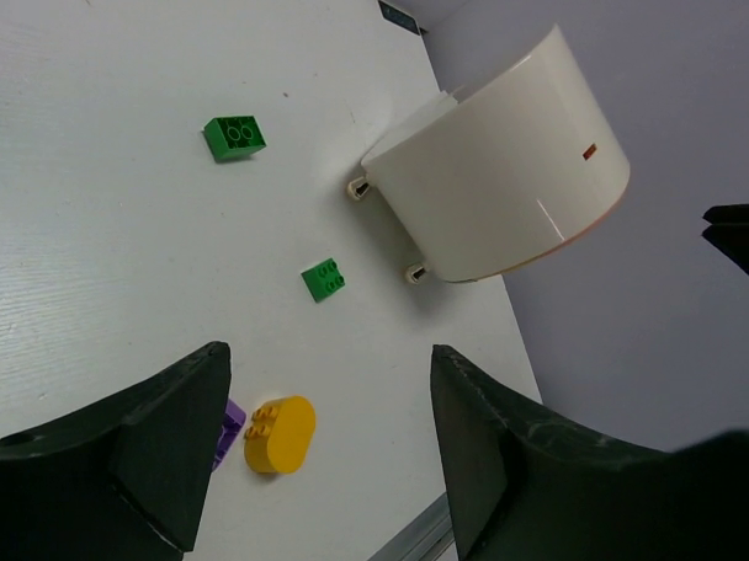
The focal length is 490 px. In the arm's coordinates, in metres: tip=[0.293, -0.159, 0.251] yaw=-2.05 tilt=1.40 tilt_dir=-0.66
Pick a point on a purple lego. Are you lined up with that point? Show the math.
Purple lego: pixel (235, 415)
Where the gripper would land if lowered vertically: (69, 439)
Error right in the picture ≈ 0.106 m
Error up in the picture ≈ 0.028 m
Picture right, in the arm's axes = (cos(yaw), sin(yaw)) = (cos(-2.05), sin(-2.05)) = (-0.461, -0.887)
Picture up, in the arm's axes = (-sin(yaw), cos(yaw)) = (0.887, -0.461)
Move = error right · picture right + error up · picture up = 0.106 · (-0.461, -0.887) + 0.028 · (0.887, -0.461) = (-0.024, -0.107) m
Goal = tip + move = (0.293, -0.159) + (-0.024, -0.107) = (0.269, -0.266) m
Distance to move = √((-0.024)² + (-0.107)²) = 0.110 m
Lined up (within 0.02 m)? 0.110 ≥ 0.02, so no
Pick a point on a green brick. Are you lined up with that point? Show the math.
Green brick: pixel (233, 135)
Where the gripper would land if lowered vertically: (69, 439)
Error right in the picture ≈ 0.068 m
Error up in the picture ≈ 0.275 m
Picture right, in the arm's axes = (cos(yaw), sin(yaw)) = (cos(-2.05), sin(-2.05)) = (-0.461, -0.887)
Picture up, in the arm's axes = (-sin(yaw), cos(yaw)) = (0.887, -0.461)
Move = error right · picture right + error up · picture up = 0.068 · (-0.461, -0.887) + 0.275 · (0.887, -0.461) = (0.213, -0.187) m
Goal = tip + move = (0.293, -0.159) + (0.213, -0.187) = (0.506, -0.346) m
Distance to move = √(0.213² + (-0.187)²) = 0.283 m
Lined up (within 0.02 m)? 0.283 ≥ 0.02, so no
